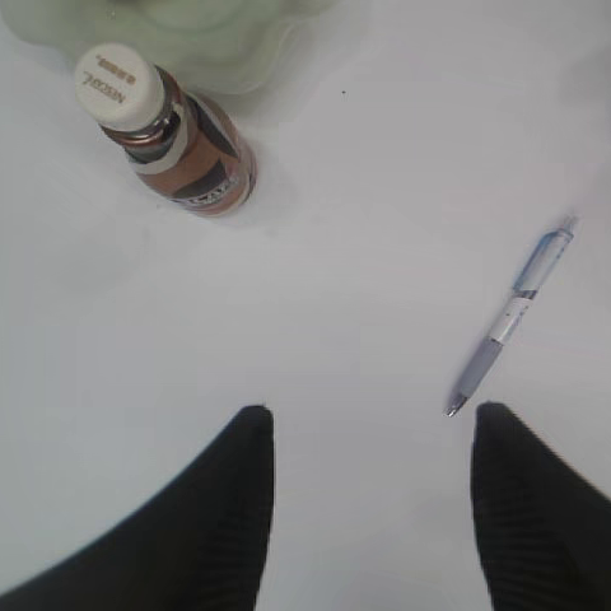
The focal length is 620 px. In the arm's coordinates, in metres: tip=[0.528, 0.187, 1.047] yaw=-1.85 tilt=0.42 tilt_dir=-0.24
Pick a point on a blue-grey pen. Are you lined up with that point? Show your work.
Blue-grey pen: at (556, 241)
Spot straight below the gripper: (372, 358)
Error right in the image ≈ 0.117 m
Error up in the image ≈ 0.076 m
Image right, in the arm's axes = (cos(yaw), sin(yaw)) = (cos(-1.85), sin(-1.85)) = (-0.276, -0.961)
Image up, in the arm's axes = (-sin(yaw), cos(yaw)) = (0.961, -0.276)
Move = error right × image right + error up × image up = 0.117 × (-0.276, -0.961) + 0.076 × (0.961, -0.276) = (0.041, -0.133) m
Target = tip + move = (0.528, 0.187) + (0.041, -0.133) = (0.569, 0.054) m
Length of the move = √(0.041² + (-0.133)²) = 0.139 m
Lined up (within 0.02 m)? 0.139 ≥ 0.02, so no
